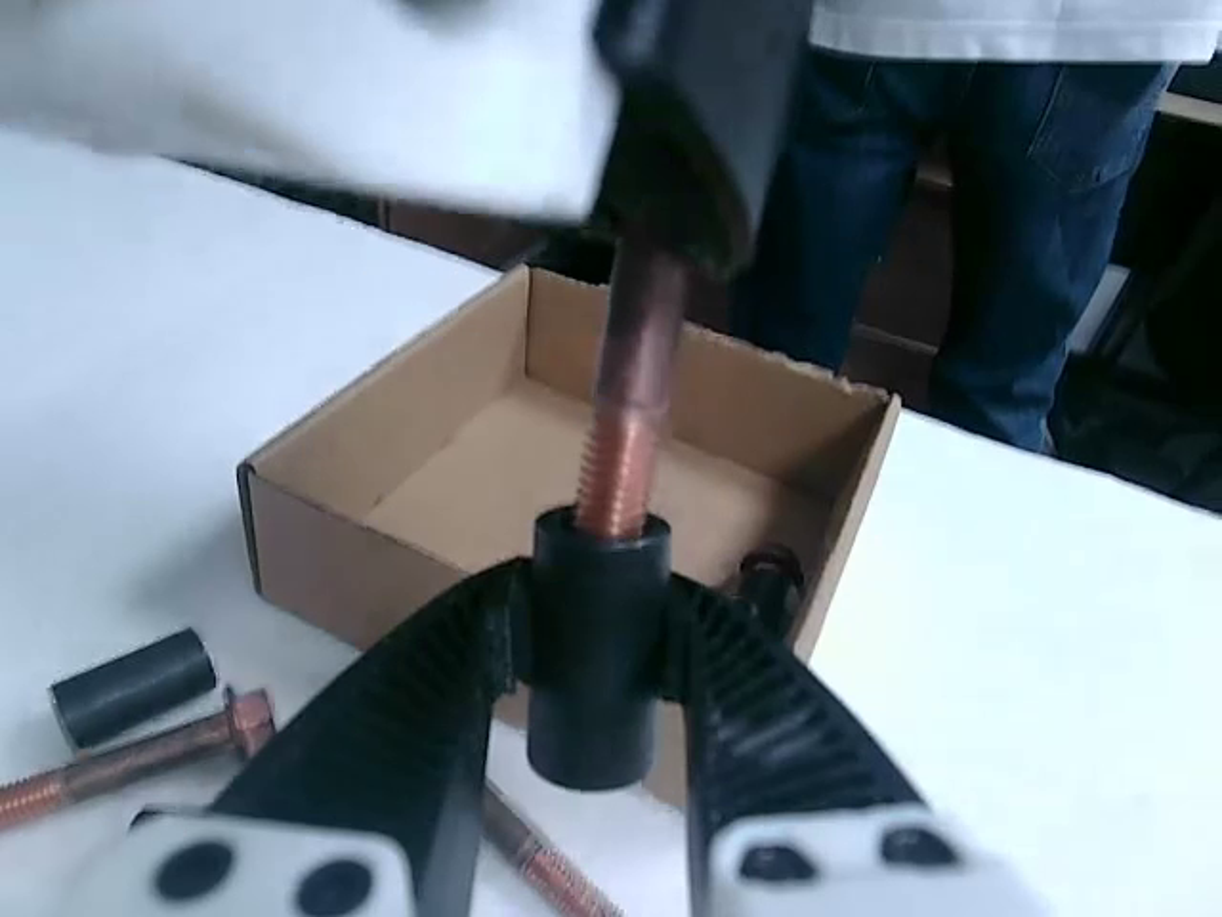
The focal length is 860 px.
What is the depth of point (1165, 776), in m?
0.262
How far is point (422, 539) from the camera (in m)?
0.298
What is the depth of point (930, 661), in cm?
28.4
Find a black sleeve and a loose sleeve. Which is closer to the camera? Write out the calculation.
Black sleeve: pixel (594, 669), depth ≈ 12.4 cm
Loose sleeve: pixel (132, 684), depth ≈ 22.1 cm
Comparison: 12.4 < 22.1
Closer: black sleeve
